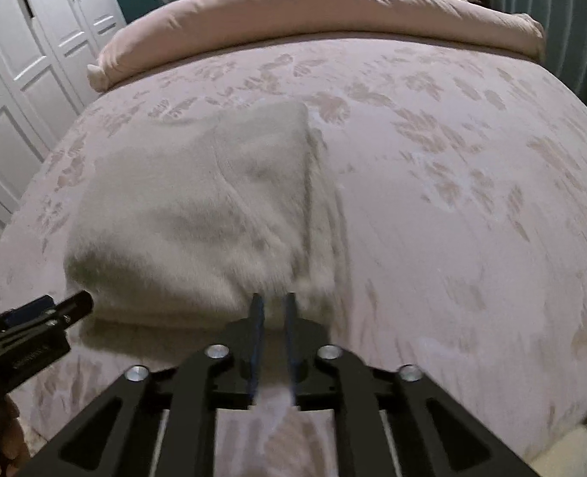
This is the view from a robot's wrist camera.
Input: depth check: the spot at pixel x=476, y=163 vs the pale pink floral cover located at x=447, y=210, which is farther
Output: the spot at pixel x=476, y=163
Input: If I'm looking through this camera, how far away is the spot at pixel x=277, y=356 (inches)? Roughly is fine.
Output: 8 inches
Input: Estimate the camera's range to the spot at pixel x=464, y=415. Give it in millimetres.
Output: 49 millimetres
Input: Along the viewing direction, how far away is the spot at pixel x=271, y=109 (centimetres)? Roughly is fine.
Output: 26 centimetres
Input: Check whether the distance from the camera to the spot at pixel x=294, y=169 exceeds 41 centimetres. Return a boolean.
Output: false
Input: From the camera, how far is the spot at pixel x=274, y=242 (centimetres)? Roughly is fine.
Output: 18 centimetres
